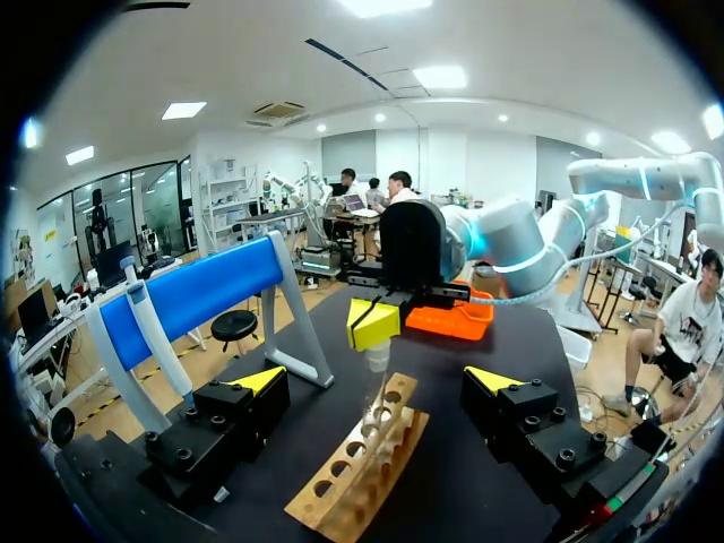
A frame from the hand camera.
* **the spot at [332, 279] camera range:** 112.3 inches.
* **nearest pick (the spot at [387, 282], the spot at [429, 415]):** The spot at [387, 282].
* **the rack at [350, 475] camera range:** 7.1 inches.
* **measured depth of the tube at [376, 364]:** 7.4 inches.
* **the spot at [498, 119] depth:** 125.1 inches.
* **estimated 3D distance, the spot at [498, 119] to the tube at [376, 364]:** 190.1 inches.
